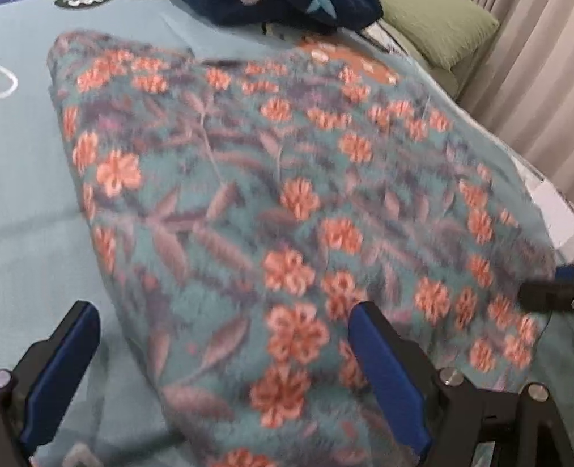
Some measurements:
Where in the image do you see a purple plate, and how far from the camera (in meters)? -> I don't see the purple plate anywhere in the frame.
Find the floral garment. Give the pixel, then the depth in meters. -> (283, 219), 0.13 meters
